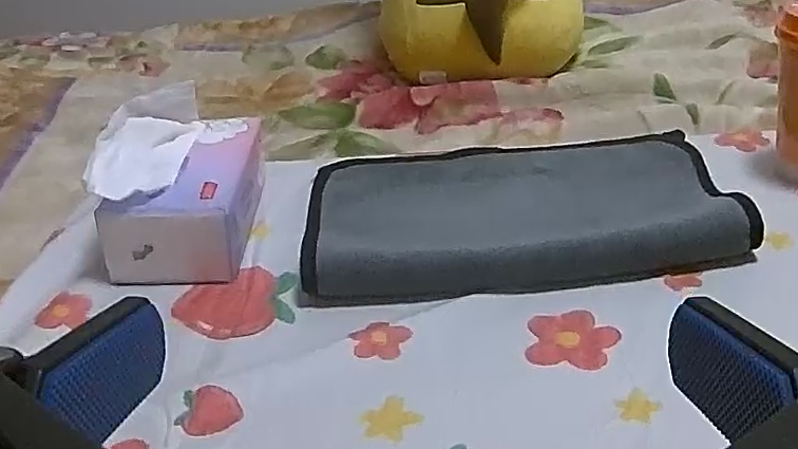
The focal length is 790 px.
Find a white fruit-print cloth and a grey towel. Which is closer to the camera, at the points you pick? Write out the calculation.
White fruit-print cloth: at (534, 405), depth ≈ 37.8 cm
Grey towel: at (412, 228), depth ≈ 52.0 cm
Depths: 37.8 < 52.0
Closer: white fruit-print cloth
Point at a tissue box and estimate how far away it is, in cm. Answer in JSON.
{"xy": [189, 232], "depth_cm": 48.0}
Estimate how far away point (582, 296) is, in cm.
46.4
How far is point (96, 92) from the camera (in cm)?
87.3
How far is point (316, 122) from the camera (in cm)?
79.4
